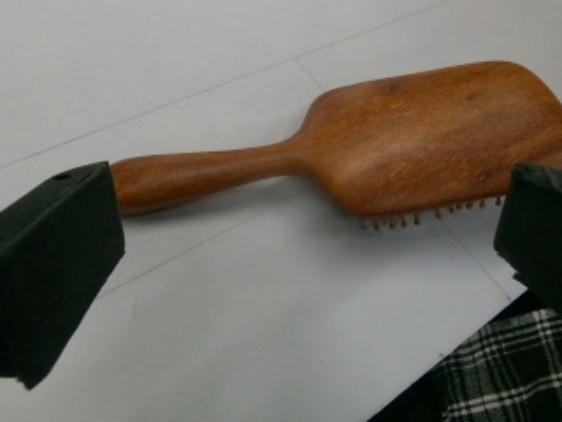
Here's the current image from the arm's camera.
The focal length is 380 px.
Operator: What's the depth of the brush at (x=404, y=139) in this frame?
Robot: 18.2 cm.
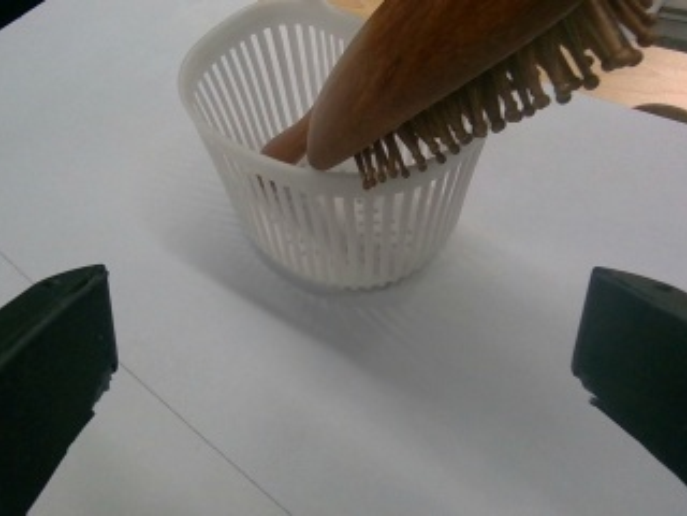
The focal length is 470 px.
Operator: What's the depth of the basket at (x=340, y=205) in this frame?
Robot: 18.3 cm.
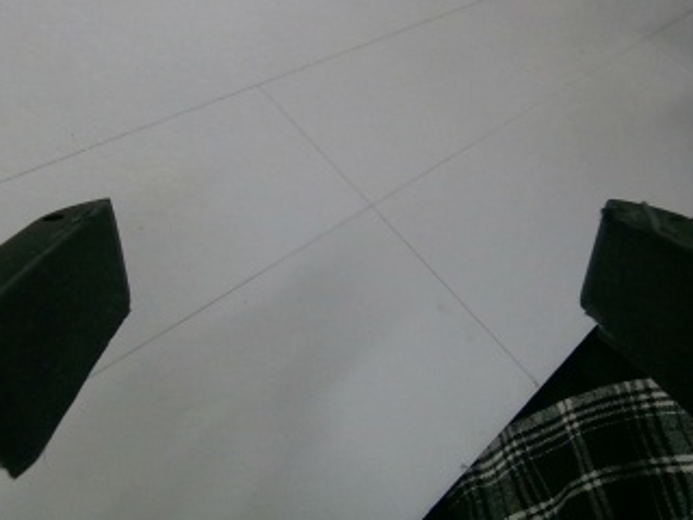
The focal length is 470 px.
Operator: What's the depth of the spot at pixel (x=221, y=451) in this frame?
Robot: 15.7 cm.
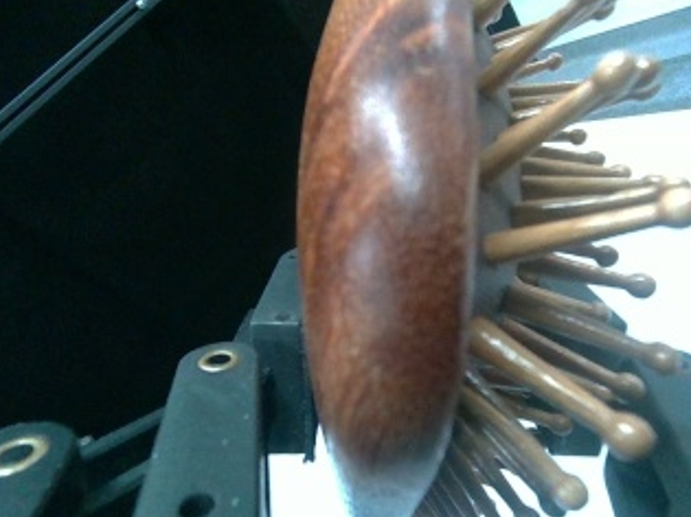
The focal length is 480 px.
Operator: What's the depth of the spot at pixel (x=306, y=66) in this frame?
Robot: 129.1 cm.
